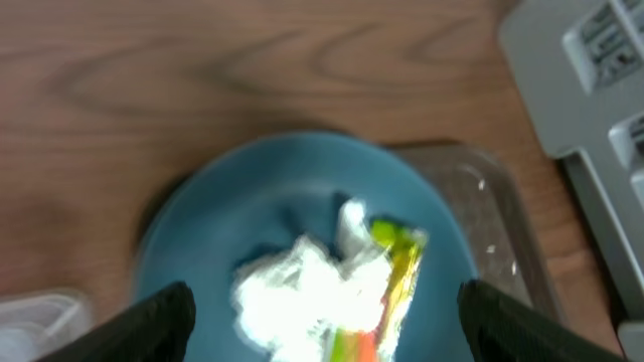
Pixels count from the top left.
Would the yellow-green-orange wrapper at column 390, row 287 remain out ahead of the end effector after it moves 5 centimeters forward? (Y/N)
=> Y
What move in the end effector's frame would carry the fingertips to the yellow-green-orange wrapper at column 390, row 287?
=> right by 45 millimeters, down by 86 millimeters, forward by 93 millimeters
